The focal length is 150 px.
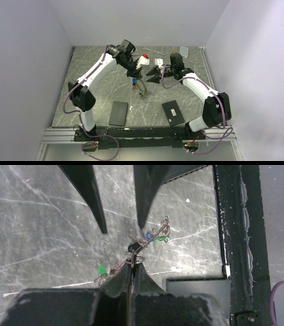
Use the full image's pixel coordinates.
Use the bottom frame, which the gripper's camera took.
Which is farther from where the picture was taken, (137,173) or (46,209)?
(46,209)

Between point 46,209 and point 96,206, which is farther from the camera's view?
point 46,209

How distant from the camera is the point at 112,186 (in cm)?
34.9

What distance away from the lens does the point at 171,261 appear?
1.206 ft

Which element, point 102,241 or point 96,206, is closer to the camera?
point 96,206

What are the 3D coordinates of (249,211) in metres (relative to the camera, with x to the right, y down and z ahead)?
(0.282, -0.091, 0.374)

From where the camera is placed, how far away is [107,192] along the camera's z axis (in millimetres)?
349

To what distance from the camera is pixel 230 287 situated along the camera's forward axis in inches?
15.05

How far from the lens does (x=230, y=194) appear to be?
37.1 centimetres

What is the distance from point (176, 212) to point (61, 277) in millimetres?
325

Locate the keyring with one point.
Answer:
(151, 236)

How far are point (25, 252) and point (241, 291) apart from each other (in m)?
0.559

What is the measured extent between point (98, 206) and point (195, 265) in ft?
1.051

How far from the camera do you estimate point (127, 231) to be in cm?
35.6

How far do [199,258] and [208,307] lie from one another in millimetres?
367

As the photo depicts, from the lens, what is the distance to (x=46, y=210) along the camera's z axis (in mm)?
340

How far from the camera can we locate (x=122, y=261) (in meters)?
0.358

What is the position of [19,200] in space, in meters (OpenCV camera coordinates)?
(-0.287, -0.108, 0.334)
